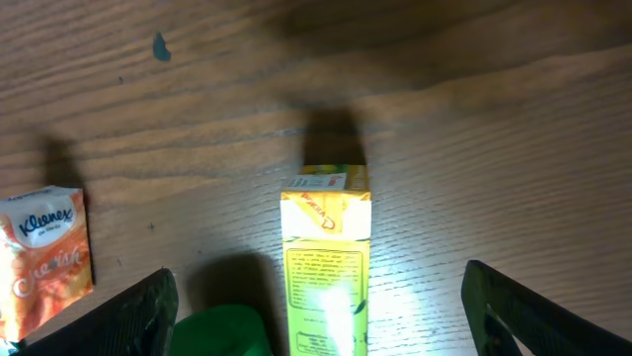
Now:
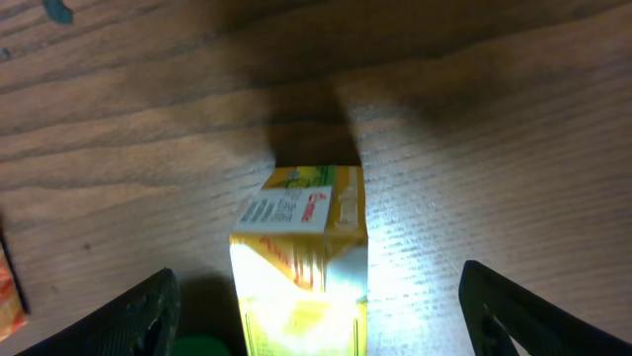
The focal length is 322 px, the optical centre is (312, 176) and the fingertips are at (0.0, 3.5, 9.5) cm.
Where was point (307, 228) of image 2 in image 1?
[332, 188]
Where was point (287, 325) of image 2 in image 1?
[315, 258]
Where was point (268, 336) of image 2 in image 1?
[301, 266]
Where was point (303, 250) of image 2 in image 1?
[328, 204]
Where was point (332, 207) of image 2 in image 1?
[347, 181]
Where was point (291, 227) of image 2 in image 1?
[322, 188]
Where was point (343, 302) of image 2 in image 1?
[353, 240]
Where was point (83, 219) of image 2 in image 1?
[152, 203]
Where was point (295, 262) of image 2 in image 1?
[323, 212]
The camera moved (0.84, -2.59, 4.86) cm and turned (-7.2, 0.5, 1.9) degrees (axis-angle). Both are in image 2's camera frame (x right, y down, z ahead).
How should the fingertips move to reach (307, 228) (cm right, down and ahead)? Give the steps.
Same point in image 1: (332, 188)
Lens distortion: small
Without the rotation = (332, 188) rotated by (7.2, -0.5, -1.9) degrees = (329, 147)
Parallax in y = 147 - 228 = -81 px
Pixels from centre = 147 - 176 = -29 px
Depth = (focal length * move down - pixels from centre * move ahead) / parallax = (322 * (-2.59) - (-29) * 4.86) / (-81) = (-833.98 - (-140.94)) / (-81) = -693.04 / (-81) = 8.6 cm
Right of the camera = (x - centre x) * depth / focal length = (307 - 312) * 8.6 / 322 = -0.1 cm
Down from the camera = (y - centre y) * depth / focal length = (228 - 176) * 8.6 / 322 = 1.4 cm
Offset = (right, down, depth) - fingertips = (-0.1, 1.4, 8.6) - (0.0, 3.5, 9.5) = (-0.1, -2.1, -0.9) cm
Between the fingers? no
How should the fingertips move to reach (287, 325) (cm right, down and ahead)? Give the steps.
Same point in image 1: (315, 258)
Lens distortion: small
Without the rotation = (315, 258) rotated by (7.2, -0.5, -1.9) degrees = (314, 216)
Parallax in y = 216 - 325 = -109 px
Pixels from centre = 216 - 176 = 40 px
Depth = (focal length * move down - pixels from centre * move ahead) / parallax = (322 * (-2.59) - 40 * 4.86) / (-109) = (-833.98 - 194.4) / (-109) = -1028.38 / (-109) = 9.4 cm
Right of the camera = (x - centre x) * depth / focal length = (287 - 312) * 9.4 / 322 = -0.7 cm
Down from the camera = (y - centre y) * depth / focal length = (325 - 176) * 9.4 / 322 = 4.3 cm
Offset = (right, down, depth) - fingertips = (-0.7, 4.3, 9.4) - (0.0, 3.5, 9.5) = (-0.7, 0.8, -0.1) cm
Between the fingers? yes
